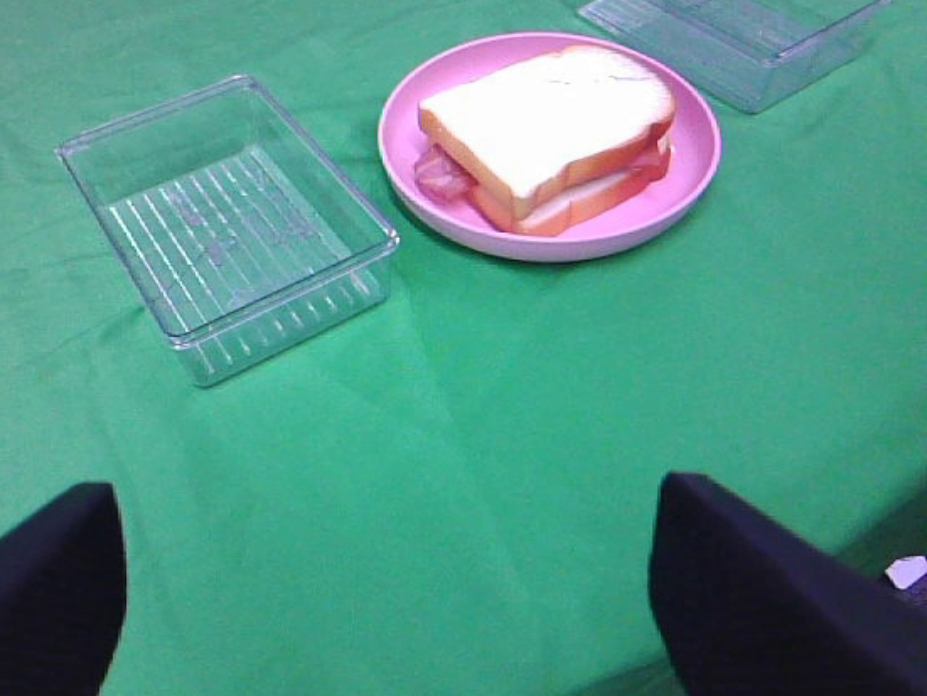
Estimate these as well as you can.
In the wrist camera image, what side-to-side and up-down translation aligns the tool tip with the bread slice at <553, 122> in millimetres? -> 106 to the right, 5 up
Is the plate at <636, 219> found on the right side of the jaws from the camera's view? Answer yes or no. -> Yes.
How far forward along the approach axis does the bread slice at <553, 122> sit relative to the gripper's fingertips in millimetres? Number only. -> 400
